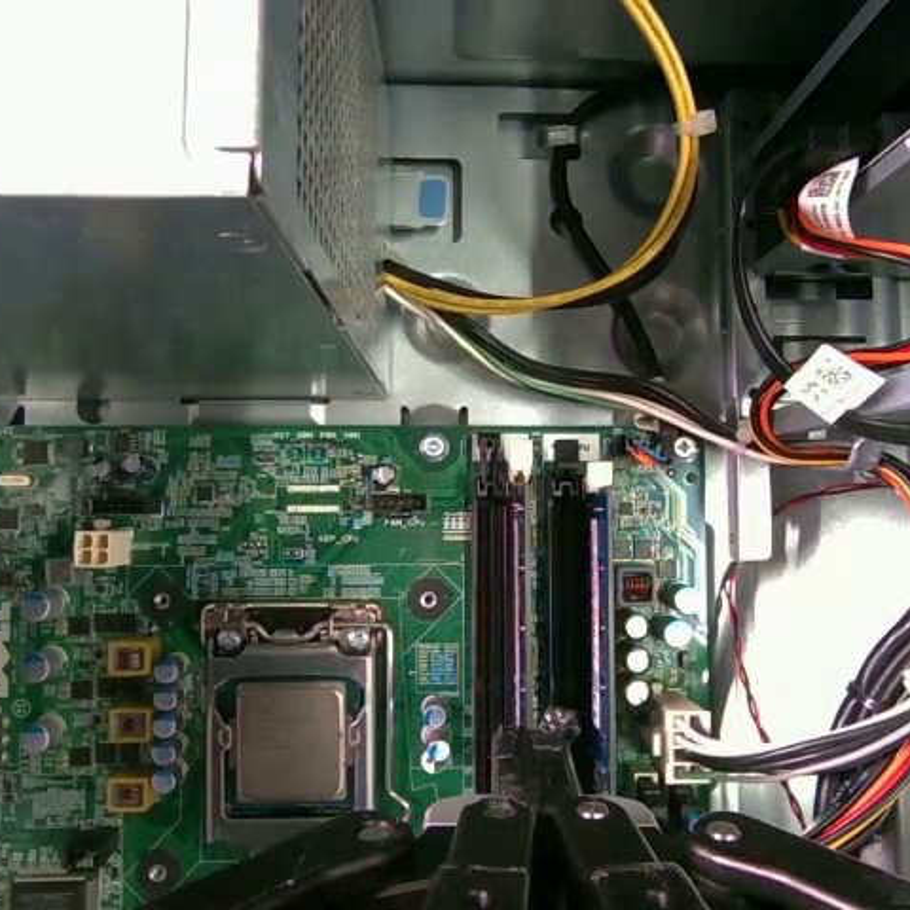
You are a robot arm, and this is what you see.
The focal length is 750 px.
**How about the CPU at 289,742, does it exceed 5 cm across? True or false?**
False

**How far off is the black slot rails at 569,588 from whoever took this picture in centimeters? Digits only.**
20.6

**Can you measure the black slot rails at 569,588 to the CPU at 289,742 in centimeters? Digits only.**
8.8

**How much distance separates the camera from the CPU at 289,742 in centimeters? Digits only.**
20.5

